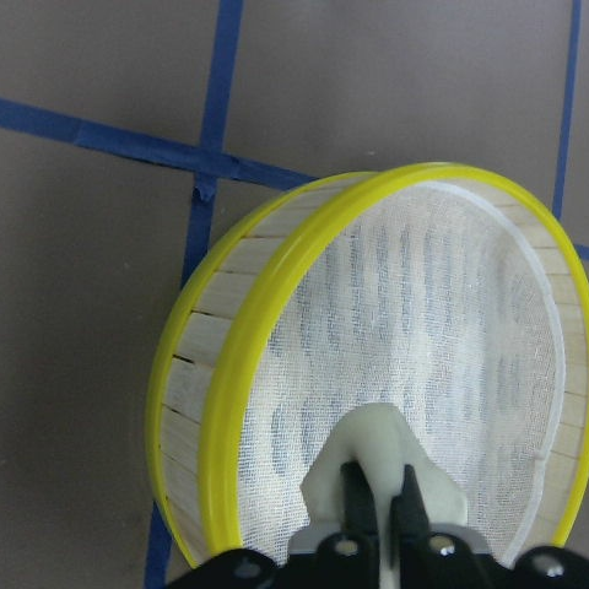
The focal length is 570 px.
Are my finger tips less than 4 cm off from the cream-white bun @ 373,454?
Yes
